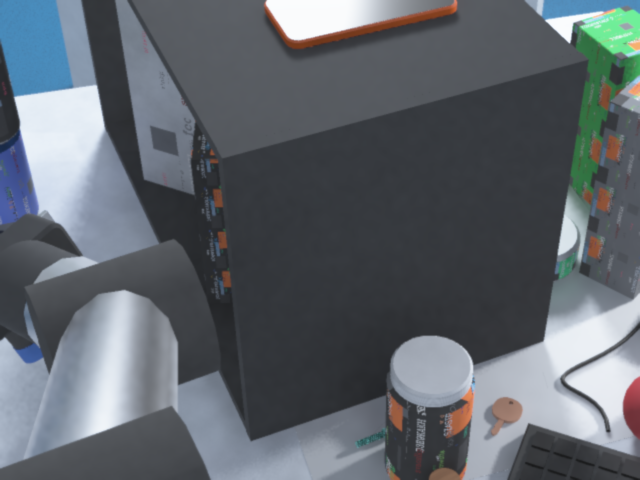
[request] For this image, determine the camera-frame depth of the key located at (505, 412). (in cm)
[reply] 101.9cm.
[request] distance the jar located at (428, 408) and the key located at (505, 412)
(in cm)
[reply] 15.9cm.
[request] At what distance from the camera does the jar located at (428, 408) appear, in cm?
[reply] 88.4cm.
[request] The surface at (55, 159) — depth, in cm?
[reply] 130.6cm.
